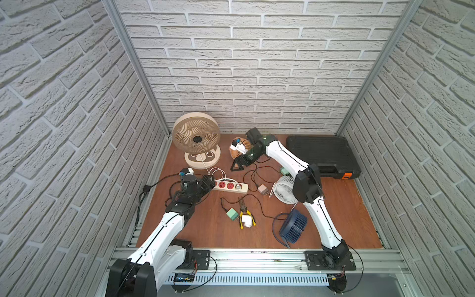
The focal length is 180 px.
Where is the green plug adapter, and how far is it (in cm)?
(231, 213), 85.8 cm
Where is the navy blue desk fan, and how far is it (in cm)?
(293, 226), 72.0 cm
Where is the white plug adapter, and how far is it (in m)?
(247, 219), 0.842 m
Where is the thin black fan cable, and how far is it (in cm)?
(226, 210), 87.8 cm
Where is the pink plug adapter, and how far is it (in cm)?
(262, 189), 94.6 cm
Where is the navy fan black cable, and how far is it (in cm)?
(283, 213), 88.6 cm
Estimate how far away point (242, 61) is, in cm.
89.0
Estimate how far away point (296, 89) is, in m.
1.012
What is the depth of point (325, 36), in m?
0.805
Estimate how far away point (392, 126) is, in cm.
81.5
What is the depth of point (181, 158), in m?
1.086
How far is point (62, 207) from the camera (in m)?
0.543
